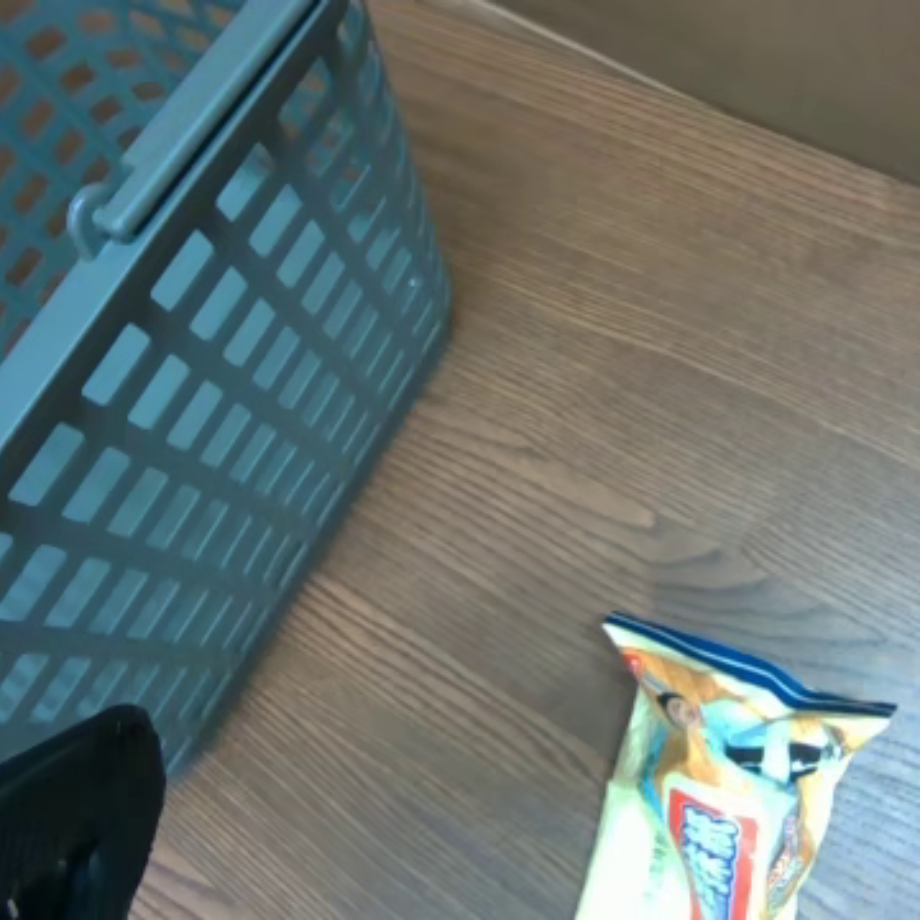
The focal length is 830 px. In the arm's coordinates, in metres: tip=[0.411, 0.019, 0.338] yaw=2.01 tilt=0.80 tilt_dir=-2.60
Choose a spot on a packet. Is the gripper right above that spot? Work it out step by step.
Packet: at (739, 742)
Going straight down, the gripper lands at: (646, 755)
Gap right in the picture ≈ 0.040 m
Gap up in the picture ≈ 0.005 m
Picture right, in the arm's axes = (cos(yaw), sin(yaw)) = (cos(2.01), sin(2.01)) = (-0.425, 0.905)
Picture up, in the arm's axes = (-sin(yaw), cos(yaw)) = (-0.905, -0.425)
Move = gap right × picture right + gap up × picture up = 0.040 × (-0.425, 0.905) + 0.005 × (-0.905, -0.425) = (-0.022, 0.034) m
Target = tip + move = (0.411, 0.019) + (-0.022, 0.034) = (0.389, 0.053) m
Distance to move = √((-0.022)² + 0.034²) = 0.040 m
Lined up (within 0.02 m)? 0.040 ≥ 0.02, so no
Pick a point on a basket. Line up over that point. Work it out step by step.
Basket: at (103, 277)
Going straight down, the gripper lands at: (646, 755)
Gap right in the picture ≈ -0.137 m
Gap up in the picture ≈ 0.118 m
Picture right, in the arm's axes = (cos(yaw), sin(yaw)) = (cos(2.01), sin(2.01)) = (-0.425, 0.905)
Picture up, in the arm's axes = (-sin(yaw), cos(yaw)) = (-0.905, -0.425)
Move = gap right × picture right + gap up × picture up = -0.137 × (-0.425, 0.905) + 0.118 × (-0.905, -0.425) = (-0.049, -0.174) m
Target = tip + move = (0.411, 0.019) + (-0.049, -0.174) = (0.362, -0.155) m
Distance to move = √((-0.049)² + (-0.174)²) = 0.181 m
Lined up to begin with (within 0.02 m)? 0.181 ≥ 0.02, so no
